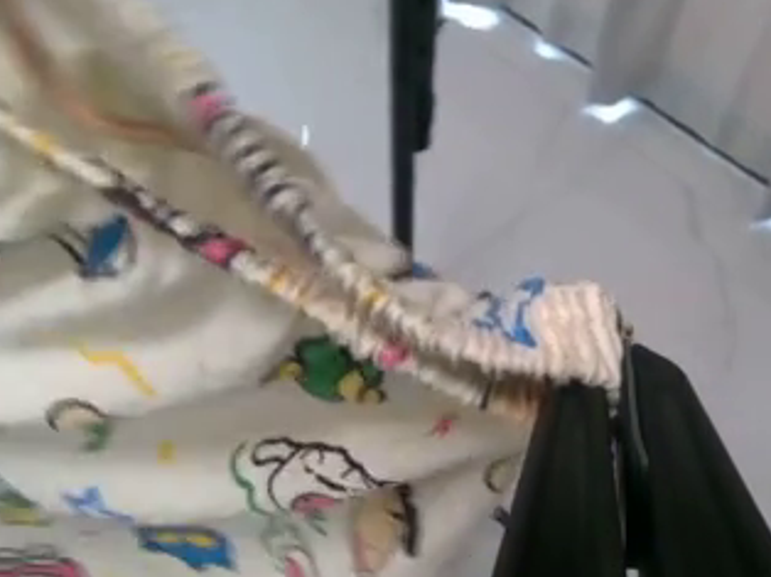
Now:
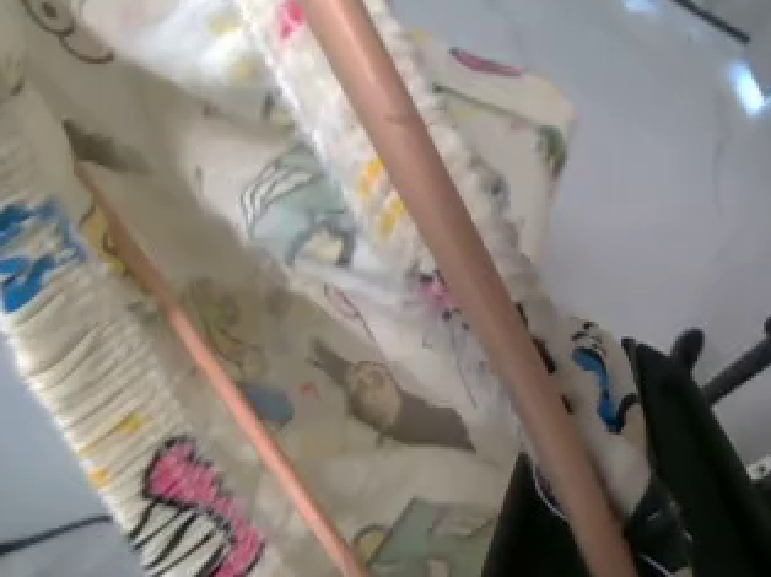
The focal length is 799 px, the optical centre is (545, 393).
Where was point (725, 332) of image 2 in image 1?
out of view
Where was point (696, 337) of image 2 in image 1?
out of view
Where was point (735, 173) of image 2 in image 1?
out of view
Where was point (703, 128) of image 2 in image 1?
out of view
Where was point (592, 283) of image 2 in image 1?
out of view
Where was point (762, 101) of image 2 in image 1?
out of view
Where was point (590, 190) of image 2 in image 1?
out of view
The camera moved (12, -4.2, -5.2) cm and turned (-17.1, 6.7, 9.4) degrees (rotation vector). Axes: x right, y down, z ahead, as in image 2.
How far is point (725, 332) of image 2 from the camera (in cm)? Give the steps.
Match in image 1: out of view, so can't triangulate
Depth ≈ 124.8 cm
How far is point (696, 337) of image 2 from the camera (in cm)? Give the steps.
Match in image 1: out of view, so can't triangulate
Depth ≈ 120.6 cm
